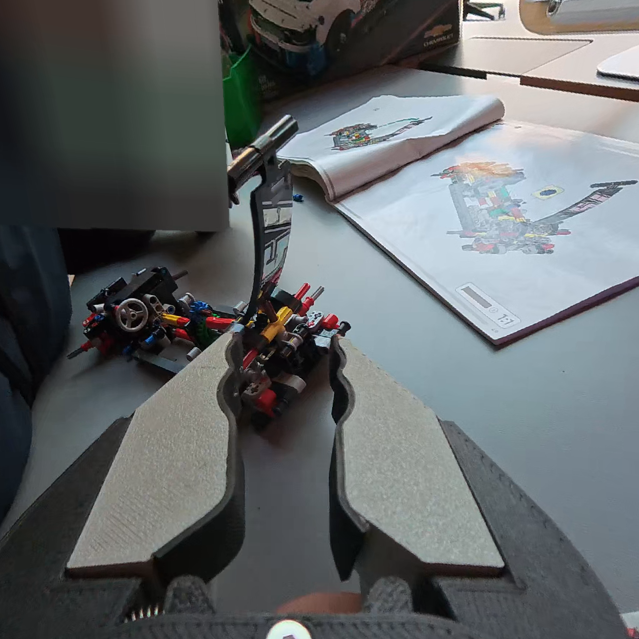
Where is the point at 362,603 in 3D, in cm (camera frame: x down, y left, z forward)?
(10.1, -1.5, 12.6)

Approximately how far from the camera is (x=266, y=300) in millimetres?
187

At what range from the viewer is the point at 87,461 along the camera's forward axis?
0.07 metres

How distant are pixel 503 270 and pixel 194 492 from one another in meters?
0.24

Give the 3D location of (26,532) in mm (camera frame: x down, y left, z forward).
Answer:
(37, 50, 58)

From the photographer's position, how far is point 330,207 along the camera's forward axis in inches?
15.61

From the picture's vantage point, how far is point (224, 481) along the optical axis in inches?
2.83

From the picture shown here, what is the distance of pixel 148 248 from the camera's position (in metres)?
0.43

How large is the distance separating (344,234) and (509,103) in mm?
265

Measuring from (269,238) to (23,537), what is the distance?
0.13 metres

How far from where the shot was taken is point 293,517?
0.530 ft

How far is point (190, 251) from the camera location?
0.40 meters

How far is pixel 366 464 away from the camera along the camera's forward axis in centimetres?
7.9

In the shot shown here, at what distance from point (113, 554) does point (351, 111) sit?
64.6 cm
